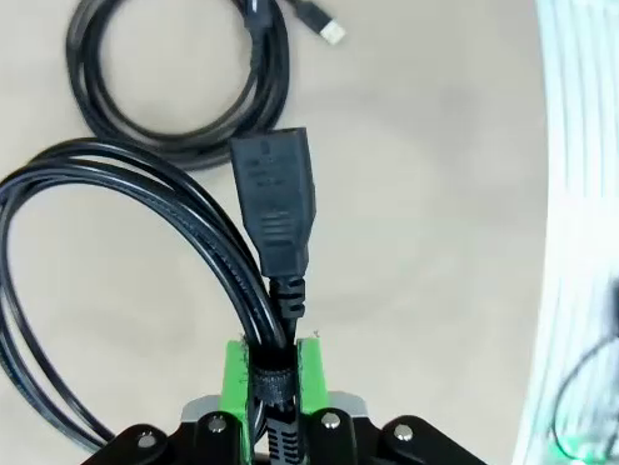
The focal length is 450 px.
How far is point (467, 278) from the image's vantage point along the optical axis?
328 mm

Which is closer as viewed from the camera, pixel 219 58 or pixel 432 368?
pixel 219 58

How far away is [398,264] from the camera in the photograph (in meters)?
0.320

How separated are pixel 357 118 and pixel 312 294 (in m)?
0.126

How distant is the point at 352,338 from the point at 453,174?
0.140 m

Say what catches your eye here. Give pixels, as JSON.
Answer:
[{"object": "USB cable", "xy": [179, 55]}, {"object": "power cable", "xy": [116, 263]}]

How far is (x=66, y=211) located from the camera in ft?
0.947

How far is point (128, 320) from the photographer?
30.9cm

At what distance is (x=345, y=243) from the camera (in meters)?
0.313

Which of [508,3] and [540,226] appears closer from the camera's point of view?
[508,3]

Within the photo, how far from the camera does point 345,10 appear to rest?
28.0 centimetres

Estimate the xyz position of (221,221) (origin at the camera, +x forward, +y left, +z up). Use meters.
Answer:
(0.130, 0.025, 0.003)

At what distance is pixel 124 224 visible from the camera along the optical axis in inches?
11.60

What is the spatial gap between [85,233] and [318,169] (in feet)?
0.555

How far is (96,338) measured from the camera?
31.0cm

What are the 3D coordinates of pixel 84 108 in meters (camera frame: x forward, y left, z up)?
(0.265, 0.146, 0.083)

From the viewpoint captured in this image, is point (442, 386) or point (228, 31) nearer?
point (228, 31)

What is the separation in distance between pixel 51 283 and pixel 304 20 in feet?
0.852
